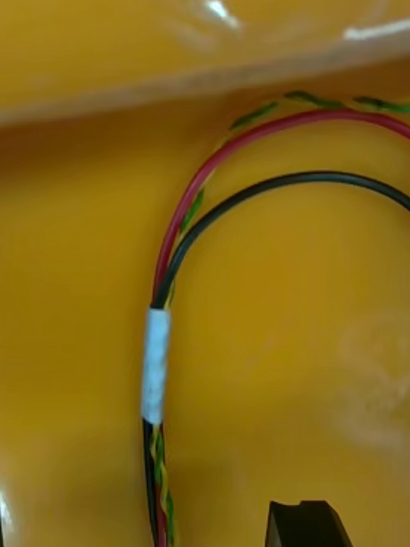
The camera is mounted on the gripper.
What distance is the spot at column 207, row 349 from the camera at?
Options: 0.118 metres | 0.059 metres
0.118 metres
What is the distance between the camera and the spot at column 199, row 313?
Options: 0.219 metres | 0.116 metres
0.116 metres
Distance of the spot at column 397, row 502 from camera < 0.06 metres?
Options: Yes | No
No
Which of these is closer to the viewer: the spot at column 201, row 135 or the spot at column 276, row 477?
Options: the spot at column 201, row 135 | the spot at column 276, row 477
the spot at column 201, row 135
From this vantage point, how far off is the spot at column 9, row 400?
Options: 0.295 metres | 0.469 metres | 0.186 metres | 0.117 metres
0.117 metres
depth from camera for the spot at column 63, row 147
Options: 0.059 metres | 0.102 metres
0.102 metres
